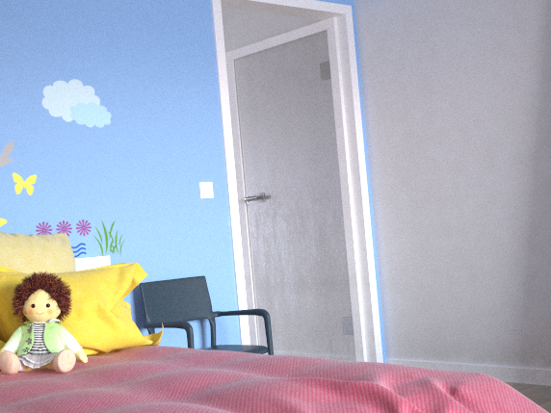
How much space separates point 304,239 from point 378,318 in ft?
2.20

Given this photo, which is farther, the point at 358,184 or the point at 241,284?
the point at 358,184

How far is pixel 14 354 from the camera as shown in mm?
2566

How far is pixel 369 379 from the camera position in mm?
2043

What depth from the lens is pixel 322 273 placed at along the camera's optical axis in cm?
514

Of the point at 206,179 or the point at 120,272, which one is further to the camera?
the point at 206,179

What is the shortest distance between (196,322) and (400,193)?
1.46 meters

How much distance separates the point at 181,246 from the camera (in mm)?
4065

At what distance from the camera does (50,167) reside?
11.9 feet

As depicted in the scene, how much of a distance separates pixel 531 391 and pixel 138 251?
196 centimetres

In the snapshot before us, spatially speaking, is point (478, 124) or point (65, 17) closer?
point (65, 17)

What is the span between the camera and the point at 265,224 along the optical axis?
5.46 metres

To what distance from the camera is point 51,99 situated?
367 centimetres

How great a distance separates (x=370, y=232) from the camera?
16.3ft

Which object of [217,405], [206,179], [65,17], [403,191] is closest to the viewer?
[217,405]

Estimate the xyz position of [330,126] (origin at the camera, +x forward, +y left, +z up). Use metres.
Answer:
(5.06, -0.32, 0.47)

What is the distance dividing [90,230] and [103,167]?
0.29 m

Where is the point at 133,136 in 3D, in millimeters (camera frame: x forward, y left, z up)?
(3940, 661, 327)

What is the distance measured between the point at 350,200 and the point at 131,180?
153 centimetres

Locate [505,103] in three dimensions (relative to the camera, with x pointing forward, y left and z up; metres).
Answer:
(4.34, -1.13, 0.51)

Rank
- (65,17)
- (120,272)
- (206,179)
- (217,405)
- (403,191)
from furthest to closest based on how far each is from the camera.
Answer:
(403,191) → (206,179) → (65,17) → (120,272) → (217,405)

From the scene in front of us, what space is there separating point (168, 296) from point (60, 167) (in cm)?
78

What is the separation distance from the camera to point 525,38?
4248 millimetres
